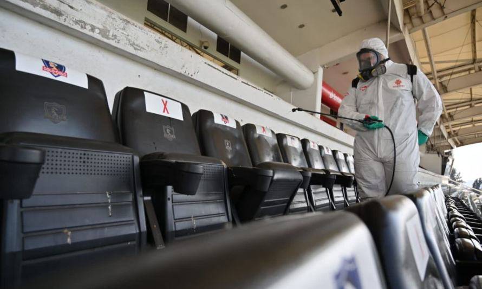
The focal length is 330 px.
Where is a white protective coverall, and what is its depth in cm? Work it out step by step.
Location: (394, 116)
Edge pixels: (382, 41), (382, 195)
Size in pixels = 195 - 41 = 154 px
Actual size ≈ 112.5 cm
Distance from the camera = focal length · actual size / size in pixels = 330 · 112.5 / 154 = 241.1 cm
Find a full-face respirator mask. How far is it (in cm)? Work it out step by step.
Location: (370, 64)
Edge pixels: (365, 48), (374, 76)
Size in pixels = √((374 - 365)² + (76 - 48)²) = 29 px
Actual size ≈ 22.6 cm
Distance from the camera = focal length · actual size / size in pixels = 330 · 22.6 / 29 = 257.2 cm
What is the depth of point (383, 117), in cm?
241.0
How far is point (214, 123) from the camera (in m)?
2.01
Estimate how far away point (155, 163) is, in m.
1.27
